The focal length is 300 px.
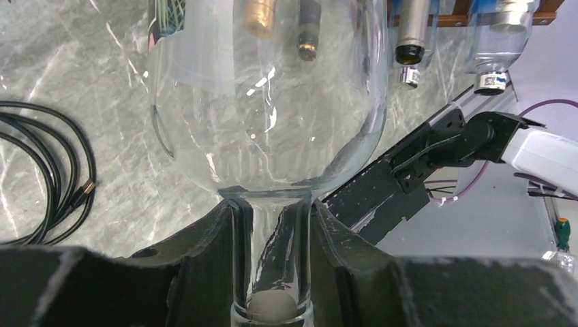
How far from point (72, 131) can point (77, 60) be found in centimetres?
7.5

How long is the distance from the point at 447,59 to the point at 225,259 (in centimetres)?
59.7

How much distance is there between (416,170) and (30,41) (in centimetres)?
53.6

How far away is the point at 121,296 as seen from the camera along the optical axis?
1.76 inches

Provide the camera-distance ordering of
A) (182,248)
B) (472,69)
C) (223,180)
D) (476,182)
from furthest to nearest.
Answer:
(476,182) → (472,69) → (223,180) → (182,248)

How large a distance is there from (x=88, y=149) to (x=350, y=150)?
302mm

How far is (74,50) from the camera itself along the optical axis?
0.989 ft

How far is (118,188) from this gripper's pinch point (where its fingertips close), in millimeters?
250

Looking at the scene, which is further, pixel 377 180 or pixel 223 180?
pixel 377 180

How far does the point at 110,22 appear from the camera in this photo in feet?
1.03

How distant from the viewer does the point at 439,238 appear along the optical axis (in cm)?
54.9

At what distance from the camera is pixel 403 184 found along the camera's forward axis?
0.50 metres

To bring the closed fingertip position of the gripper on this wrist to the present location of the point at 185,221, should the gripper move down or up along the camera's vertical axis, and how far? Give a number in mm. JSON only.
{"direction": "down", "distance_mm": 50}

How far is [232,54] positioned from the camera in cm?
8.6

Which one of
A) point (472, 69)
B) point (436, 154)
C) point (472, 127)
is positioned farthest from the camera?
point (436, 154)

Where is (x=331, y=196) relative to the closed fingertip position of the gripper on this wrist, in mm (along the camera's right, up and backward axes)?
(71, -29, -293)

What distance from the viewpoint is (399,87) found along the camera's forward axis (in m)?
0.50

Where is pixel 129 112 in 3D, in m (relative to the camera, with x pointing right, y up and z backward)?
(-0.176, 0.059, -0.325)

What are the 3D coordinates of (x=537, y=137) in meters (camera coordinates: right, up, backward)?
(0.312, 0.035, -0.364)

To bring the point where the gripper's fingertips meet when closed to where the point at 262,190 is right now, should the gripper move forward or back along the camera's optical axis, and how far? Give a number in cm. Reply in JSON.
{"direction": "back", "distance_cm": 4.4}

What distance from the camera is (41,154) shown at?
0.29 m

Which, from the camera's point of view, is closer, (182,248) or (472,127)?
(182,248)

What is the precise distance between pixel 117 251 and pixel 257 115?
1.027 feet

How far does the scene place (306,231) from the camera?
0.12m

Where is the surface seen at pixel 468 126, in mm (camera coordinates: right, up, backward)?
(268, 58, -434)

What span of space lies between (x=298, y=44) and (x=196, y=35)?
0.03 m

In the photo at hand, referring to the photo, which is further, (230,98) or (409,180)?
(409,180)
